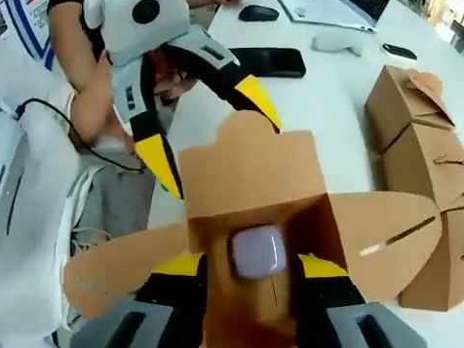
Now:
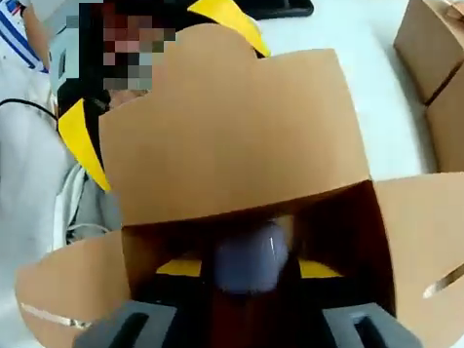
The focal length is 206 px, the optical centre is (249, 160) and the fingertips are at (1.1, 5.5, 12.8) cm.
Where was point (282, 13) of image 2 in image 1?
[280, 73]
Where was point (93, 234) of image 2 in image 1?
[96, 237]
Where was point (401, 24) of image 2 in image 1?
[372, 90]
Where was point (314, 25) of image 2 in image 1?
[304, 86]
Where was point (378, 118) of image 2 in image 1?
[342, 163]
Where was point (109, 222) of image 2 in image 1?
[112, 229]
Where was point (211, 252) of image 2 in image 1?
[228, 244]
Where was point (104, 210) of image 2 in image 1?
[106, 217]
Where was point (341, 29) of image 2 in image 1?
[325, 90]
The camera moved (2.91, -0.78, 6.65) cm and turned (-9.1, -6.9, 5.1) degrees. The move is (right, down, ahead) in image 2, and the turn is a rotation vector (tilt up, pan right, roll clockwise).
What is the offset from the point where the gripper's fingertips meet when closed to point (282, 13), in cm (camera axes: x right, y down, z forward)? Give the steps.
Same point in image 1: (280, 73)
Lens distortion: too large to triangulate
Estimated depth ≈ 20.3 cm
Right of the camera ≈ 4.0 cm
Down from the camera ≈ -18.2 cm
Offset = (right, down, depth) − fingertips = (4.0, -18.2, 20.3) − (1.1, 5.5, 12.8) = (2.9, -23.7, 7.5) cm
Between the fingers? no
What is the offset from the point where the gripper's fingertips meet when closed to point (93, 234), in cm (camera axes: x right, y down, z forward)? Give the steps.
Same point in image 1: (96, 237)
Lens distortion: too large to triangulate
Estimated depth ≈ 22.2 cm
Right of the camera ≈ -22.9 cm
Down from the camera ≈ 10.9 cm
Offset = (right, down, depth) − fingertips = (-22.9, 10.9, 22.2) − (1.1, 5.5, 12.8) = (-24.0, 5.4, 9.4) cm
Between the fingers? no
